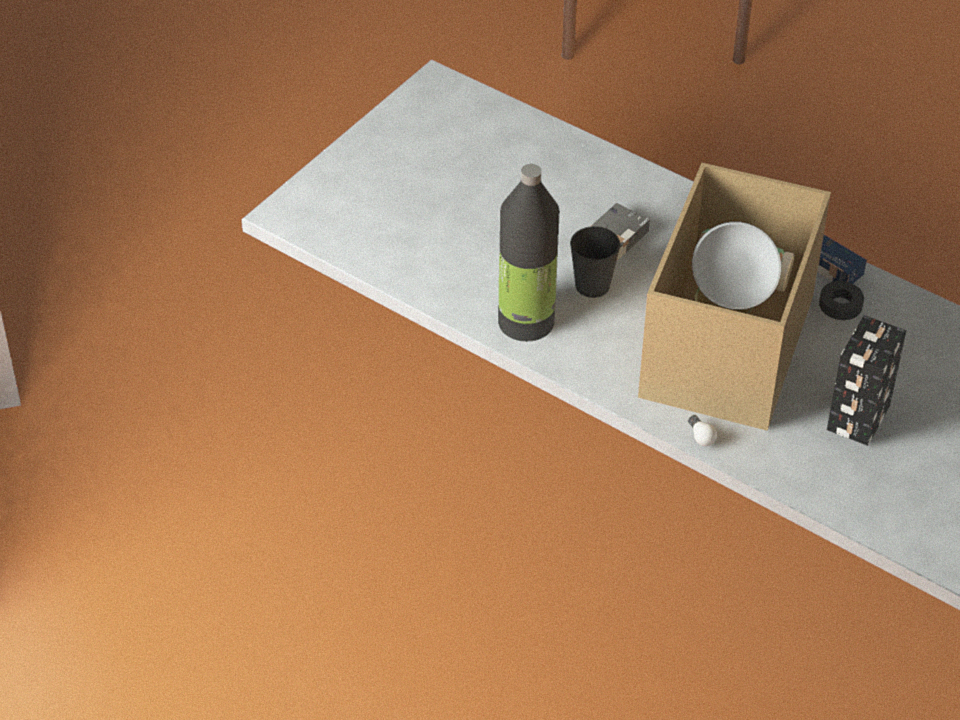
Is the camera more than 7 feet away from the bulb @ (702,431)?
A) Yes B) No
A)
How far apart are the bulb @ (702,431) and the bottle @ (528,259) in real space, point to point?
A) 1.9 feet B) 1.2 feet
B)
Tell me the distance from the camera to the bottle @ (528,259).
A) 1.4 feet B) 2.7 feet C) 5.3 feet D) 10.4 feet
D)
